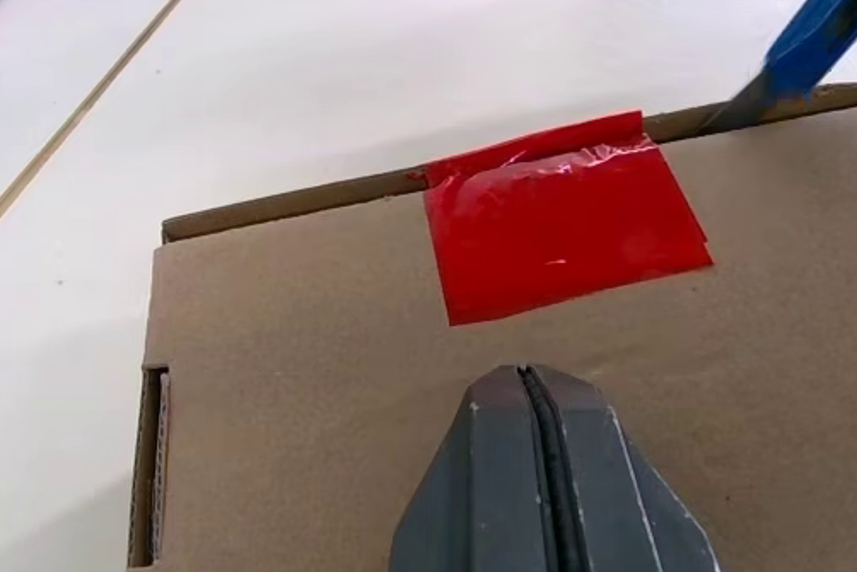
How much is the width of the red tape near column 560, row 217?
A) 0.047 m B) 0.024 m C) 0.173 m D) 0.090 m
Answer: A) 0.047 m
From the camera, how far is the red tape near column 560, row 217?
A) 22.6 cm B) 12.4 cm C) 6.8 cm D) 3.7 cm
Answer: B) 12.4 cm
